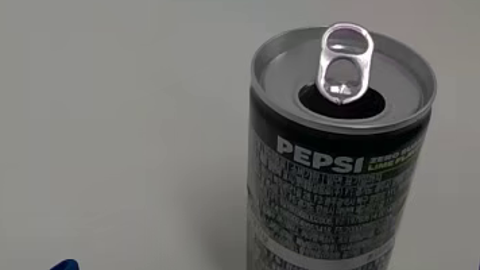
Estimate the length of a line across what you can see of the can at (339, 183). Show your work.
True size: about 4.9 cm
Opposite edges: (248, 180), (408, 186)
Apparent size = sqrt((408 - 248)^2 + (186 - 180)^2) = 160 px
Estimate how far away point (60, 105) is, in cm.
29.3
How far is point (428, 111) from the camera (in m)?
0.142
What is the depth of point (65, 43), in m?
0.350
